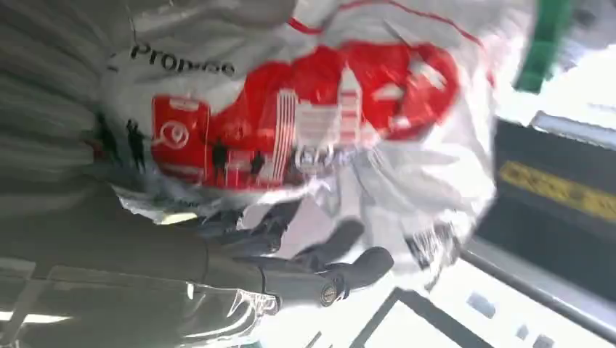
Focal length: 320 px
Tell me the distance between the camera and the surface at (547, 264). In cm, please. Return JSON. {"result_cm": 23.0}
